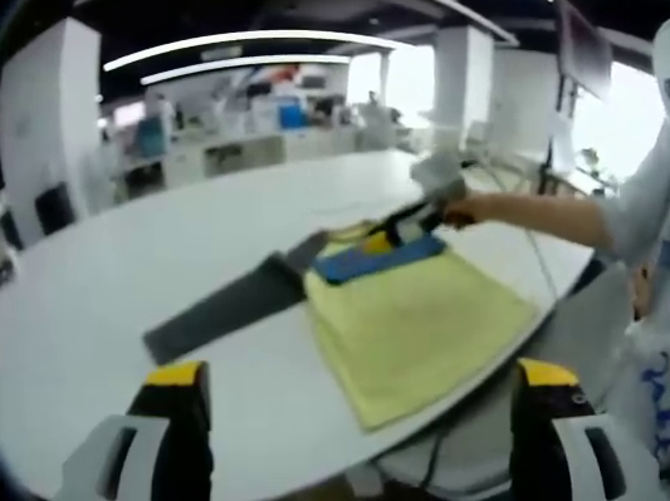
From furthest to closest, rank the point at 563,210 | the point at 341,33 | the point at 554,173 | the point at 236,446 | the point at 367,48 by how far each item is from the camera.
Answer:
the point at 367,48 → the point at 341,33 → the point at 554,173 → the point at 563,210 → the point at 236,446

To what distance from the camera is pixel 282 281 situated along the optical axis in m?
0.485

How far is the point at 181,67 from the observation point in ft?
14.148

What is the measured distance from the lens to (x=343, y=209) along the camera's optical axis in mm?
756

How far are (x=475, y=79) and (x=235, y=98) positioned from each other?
198.96 inches

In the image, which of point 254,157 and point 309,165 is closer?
point 309,165

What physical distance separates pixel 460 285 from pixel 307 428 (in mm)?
362

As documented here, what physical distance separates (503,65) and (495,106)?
2.908 ft

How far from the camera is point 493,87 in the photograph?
12.283 feet

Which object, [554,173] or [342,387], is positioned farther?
[554,173]

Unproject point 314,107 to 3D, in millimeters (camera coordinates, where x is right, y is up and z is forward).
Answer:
(-353, 2243, 3782)

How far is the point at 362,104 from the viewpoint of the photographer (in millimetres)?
2613

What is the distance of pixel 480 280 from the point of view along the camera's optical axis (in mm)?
465

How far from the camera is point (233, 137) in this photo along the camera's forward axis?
2223 mm

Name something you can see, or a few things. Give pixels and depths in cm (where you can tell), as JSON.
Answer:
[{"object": "yellow garment", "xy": [419, 323], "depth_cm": 38.8}, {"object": "blue sleeve", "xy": [380, 258]}, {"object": "template", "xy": [229, 308], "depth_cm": 42.5}, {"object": "big white desk", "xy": [97, 285]}]

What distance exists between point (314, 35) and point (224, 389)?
19.121ft

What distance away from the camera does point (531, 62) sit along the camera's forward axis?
2.881 meters

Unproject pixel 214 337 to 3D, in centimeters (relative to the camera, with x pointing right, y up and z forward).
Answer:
(-18.9, -13.3, 37.0)
